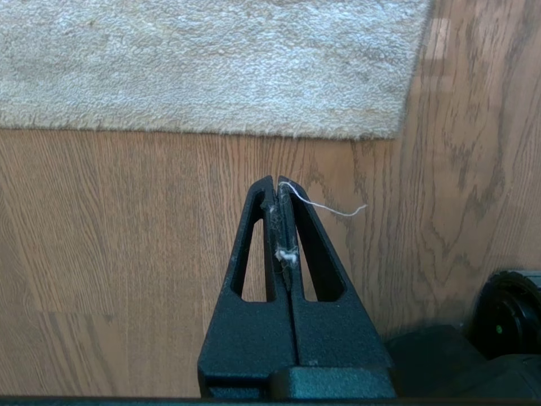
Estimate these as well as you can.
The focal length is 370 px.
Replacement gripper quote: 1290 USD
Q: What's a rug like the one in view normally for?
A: It covers part of a floor to make it softer and warmer underfoot.
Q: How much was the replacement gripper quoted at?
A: 1290 USD
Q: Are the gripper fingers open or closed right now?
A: Closed, or very nearly
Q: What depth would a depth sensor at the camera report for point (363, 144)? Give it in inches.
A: 17.3 inches.
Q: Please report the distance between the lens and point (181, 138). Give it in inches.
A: 16.8 inches.
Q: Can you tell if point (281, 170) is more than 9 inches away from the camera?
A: Yes.
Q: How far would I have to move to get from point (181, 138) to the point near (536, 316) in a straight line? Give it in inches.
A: 17.8 inches.
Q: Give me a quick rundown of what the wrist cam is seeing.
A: A black two-finger gripper points out over a brown wood-grain floor, with a thin white thread at its tips. A pale rug lies across the top of the view. Part of a dark, rounded object shows at the lower right.
